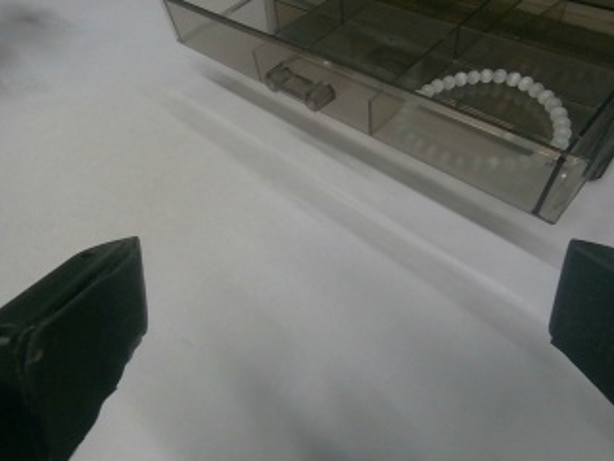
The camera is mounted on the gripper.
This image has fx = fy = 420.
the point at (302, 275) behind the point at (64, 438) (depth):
12cm
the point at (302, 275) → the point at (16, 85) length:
27cm
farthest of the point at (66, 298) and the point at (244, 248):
the point at (244, 248)
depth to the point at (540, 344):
15cm
